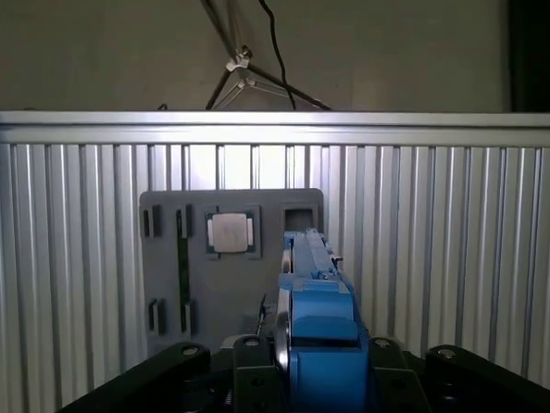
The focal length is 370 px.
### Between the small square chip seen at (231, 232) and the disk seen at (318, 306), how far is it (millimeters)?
Around 286 mm

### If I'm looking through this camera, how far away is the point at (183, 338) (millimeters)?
Around 416 mm

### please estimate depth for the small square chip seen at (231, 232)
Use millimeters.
Around 396 mm

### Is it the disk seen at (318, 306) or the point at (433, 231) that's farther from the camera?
The point at (433, 231)

